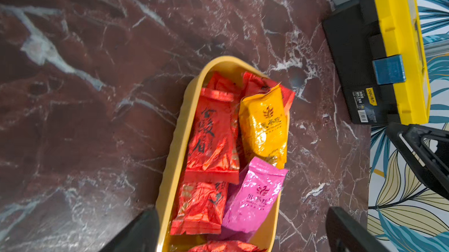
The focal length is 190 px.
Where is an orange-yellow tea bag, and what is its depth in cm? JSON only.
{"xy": [262, 118], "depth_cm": 21.5}
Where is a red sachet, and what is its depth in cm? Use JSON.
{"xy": [201, 197], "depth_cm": 19.6}
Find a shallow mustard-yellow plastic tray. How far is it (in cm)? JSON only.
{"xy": [228, 65], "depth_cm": 24.4}
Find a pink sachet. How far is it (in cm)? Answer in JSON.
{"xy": [251, 202], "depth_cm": 21.7}
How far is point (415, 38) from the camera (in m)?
0.432
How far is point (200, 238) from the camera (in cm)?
21.9
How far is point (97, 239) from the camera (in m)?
0.193
